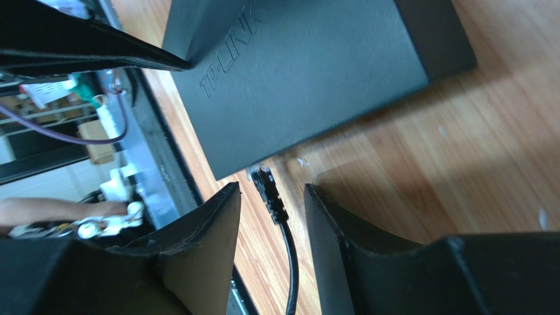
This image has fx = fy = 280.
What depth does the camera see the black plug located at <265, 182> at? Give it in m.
0.156 m

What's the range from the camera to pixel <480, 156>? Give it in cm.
8.0 cm

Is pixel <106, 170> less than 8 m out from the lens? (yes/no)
yes

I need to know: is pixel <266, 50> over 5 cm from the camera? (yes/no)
yes

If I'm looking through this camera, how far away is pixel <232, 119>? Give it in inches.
5.6 in

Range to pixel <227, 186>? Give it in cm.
14.1 cm

